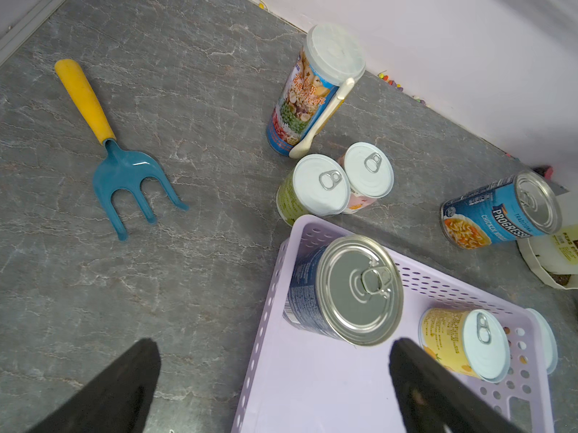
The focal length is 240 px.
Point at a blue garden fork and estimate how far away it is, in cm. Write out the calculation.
Position in the image: (126, 167)
Edge pixels: (67, 59), (153, 223)
Apparent size = √((153 − 67)² + (223 − 59)²) = 185 px
True size ≈ 20.4 cm
Depth = focal length × true size ÷ apparent size = 240 × 20.4 ÷ 185 = 26.5 cm
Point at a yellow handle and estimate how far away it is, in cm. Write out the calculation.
Position in the image: (68, 69)
Edge pixels: (62, 59), (108, 138)
Apparent size = √((108 − 62)² + (138 − 59)²) = 91 px
True size ≈ 9.9 cm
Depth = focal length × true size ÷ apparent size = 240 × 9.9 ÷ 91 = 26.1 cm
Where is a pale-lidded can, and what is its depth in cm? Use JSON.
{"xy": [345, 287], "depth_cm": 20.0}
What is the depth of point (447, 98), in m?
0.502
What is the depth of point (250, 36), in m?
0.406
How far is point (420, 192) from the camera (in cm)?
42.2
